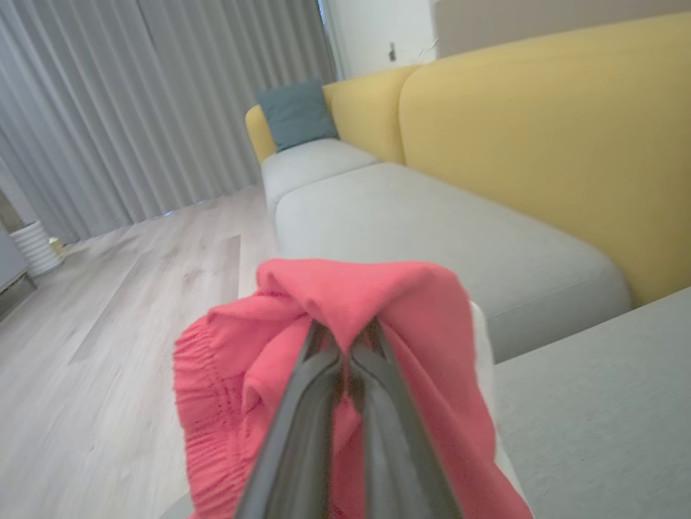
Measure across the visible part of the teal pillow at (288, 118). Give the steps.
True span: about 43.8 cm
Edges: (267, 125), (326, 107)
Span in the image = sqrt((326 - 267)^2 + (125 - 107)^2) = 62 px
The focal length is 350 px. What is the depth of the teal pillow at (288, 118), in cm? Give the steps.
Depth = focal length * true span / span in the image = 350 * 43.8 / 62 = 247.3 cm
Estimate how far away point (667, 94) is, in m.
0.484
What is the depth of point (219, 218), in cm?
280.1
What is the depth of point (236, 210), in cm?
283.2
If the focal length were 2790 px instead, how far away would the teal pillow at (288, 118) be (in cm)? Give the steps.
Depth = focal length * true span / span in the image = 2790 * 43.8 / 62 = 1971.0 cm
